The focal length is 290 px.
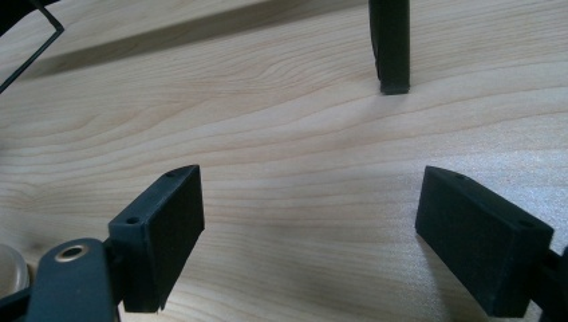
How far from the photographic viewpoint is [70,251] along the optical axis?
0.061 m

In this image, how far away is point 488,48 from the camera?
0.185 m

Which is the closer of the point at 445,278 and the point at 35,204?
the point at 445,278

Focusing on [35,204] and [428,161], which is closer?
[428,161]

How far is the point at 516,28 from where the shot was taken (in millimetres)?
187

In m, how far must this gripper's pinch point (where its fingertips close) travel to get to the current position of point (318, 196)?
0.061

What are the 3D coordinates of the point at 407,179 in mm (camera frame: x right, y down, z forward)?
(66, 10, 155)

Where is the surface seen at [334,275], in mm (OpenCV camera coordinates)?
(25, 58, 146)

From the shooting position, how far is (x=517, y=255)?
67 millimetres

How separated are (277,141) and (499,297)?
5.81 inches

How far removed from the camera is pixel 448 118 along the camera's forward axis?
0.168 metres

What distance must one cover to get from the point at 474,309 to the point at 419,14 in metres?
0.207

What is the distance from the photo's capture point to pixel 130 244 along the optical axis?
2.58 inches

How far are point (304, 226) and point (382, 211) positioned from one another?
1.69 inches

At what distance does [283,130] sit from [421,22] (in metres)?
0.134

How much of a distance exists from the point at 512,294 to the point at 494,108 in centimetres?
12.8

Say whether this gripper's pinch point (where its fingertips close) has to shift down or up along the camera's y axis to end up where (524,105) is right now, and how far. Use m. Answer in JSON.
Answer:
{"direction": "up", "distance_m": 0.037}

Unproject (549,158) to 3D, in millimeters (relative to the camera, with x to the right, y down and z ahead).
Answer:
(129, -1, 140)

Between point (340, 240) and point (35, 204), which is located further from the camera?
point (35, 204)

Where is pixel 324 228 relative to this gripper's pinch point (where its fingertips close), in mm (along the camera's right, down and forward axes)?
(14, 31, 47)

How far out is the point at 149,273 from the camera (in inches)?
2.68

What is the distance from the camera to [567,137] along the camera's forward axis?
142mm

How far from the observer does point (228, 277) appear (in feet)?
0.533

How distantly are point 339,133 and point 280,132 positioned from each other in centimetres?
4.0

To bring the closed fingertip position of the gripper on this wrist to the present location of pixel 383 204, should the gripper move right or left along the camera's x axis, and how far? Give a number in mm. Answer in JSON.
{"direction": "right", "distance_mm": 45}

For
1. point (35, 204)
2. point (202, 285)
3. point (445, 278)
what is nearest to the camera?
point (445, 278)

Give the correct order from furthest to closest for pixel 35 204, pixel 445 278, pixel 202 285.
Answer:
pixel 35 204 > pixel 202 285 > pixel 445 278
